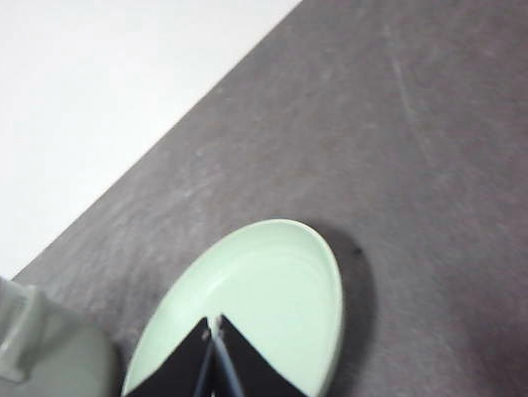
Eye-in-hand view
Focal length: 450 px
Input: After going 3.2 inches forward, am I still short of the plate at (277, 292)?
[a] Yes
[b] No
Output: a
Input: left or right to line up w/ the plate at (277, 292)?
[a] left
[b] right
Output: b
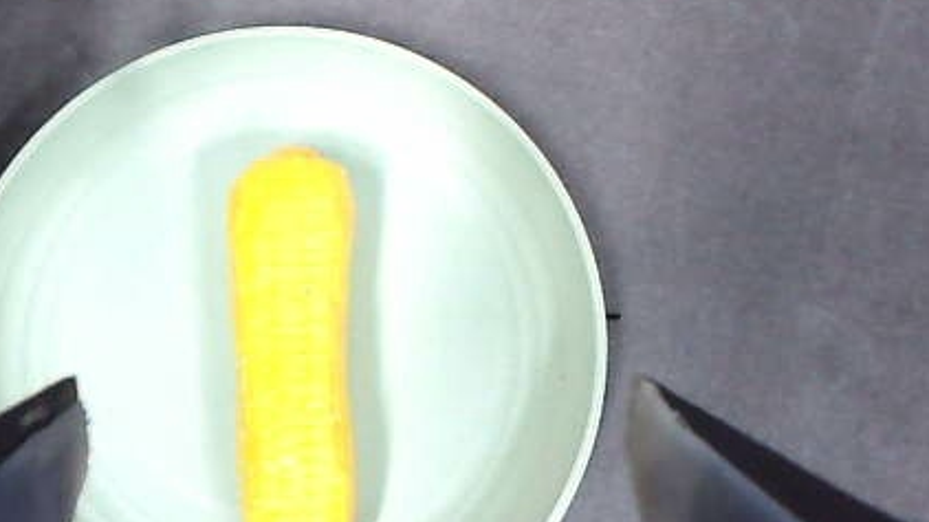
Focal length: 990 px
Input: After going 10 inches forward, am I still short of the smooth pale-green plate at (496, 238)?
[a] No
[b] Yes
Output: a
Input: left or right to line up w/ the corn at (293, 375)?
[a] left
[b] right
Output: a
